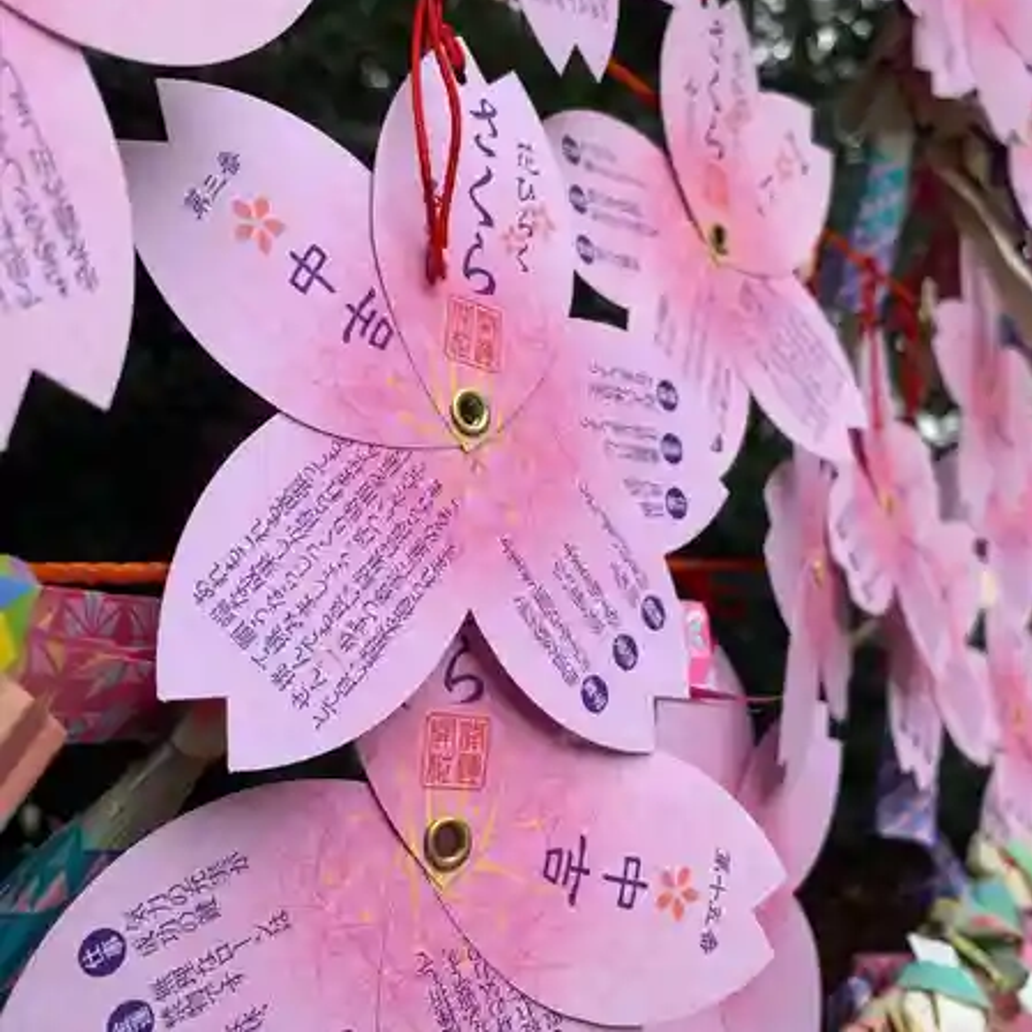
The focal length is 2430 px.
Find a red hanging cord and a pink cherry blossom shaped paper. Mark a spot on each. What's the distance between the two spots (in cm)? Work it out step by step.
Red hanging cord: pixel (450, 77), depth ≈ 46.1 cm
Pink cherry blossom shaped paper: pixel (390, 448), depth ≈ 44.6 cm
Difference in the image plane ≈ 7.1 cm
Depth difference = 46.1 - 44.6 = 1.5 cm
Distance = √(difference in the image plane² + depth difference²) = √(7.1² + 1.5²) = 7.3 cm
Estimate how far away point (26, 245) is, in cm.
38.7
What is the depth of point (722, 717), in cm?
56.1
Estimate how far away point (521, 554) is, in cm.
46.6
